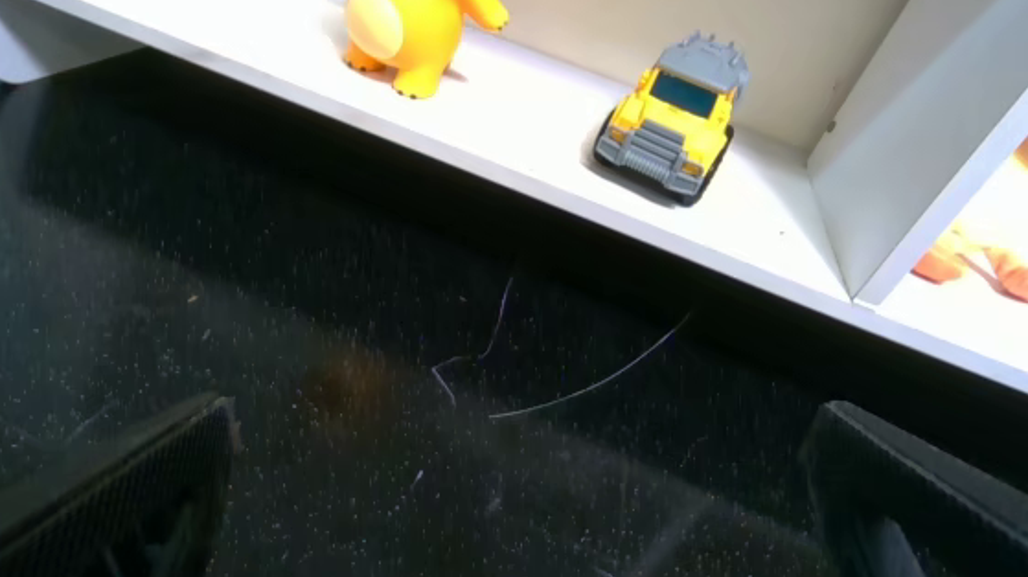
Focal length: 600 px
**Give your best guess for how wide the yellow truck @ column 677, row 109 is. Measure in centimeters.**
5.4 centimeters

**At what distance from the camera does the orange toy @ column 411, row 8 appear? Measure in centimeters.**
30.6 centimeters

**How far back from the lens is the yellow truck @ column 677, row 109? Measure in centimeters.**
29.6 centimeters

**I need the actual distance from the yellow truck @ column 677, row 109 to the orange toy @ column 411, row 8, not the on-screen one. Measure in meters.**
0.145 meters

